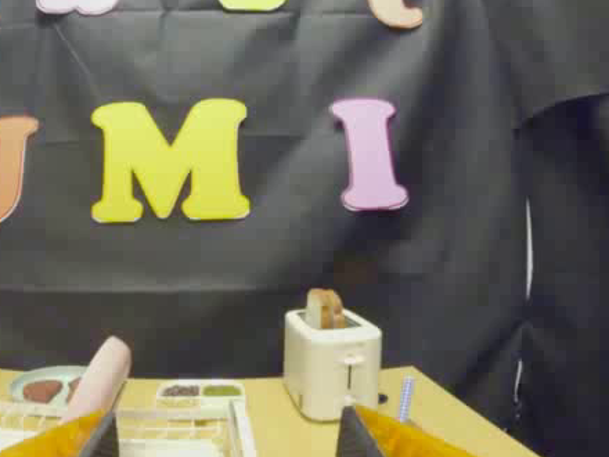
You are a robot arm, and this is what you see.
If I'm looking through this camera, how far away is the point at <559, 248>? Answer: approx. 93.5 cm
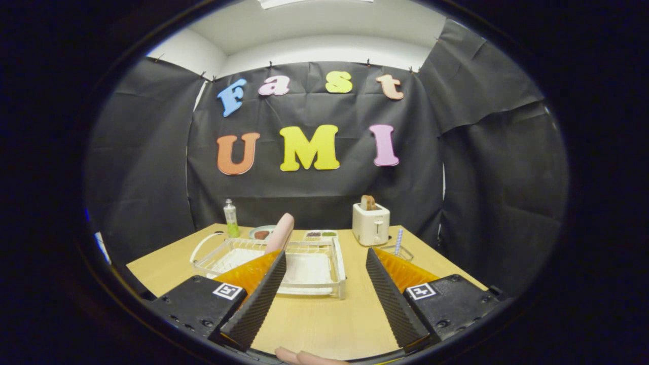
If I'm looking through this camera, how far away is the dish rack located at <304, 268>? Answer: approx. 44.6 cm
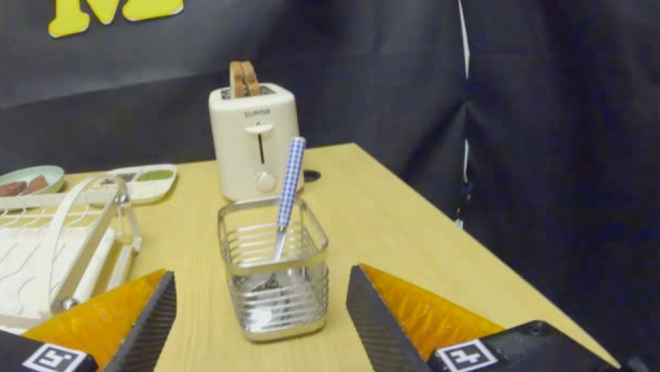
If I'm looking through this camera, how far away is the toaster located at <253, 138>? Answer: approx. 43.8 cm
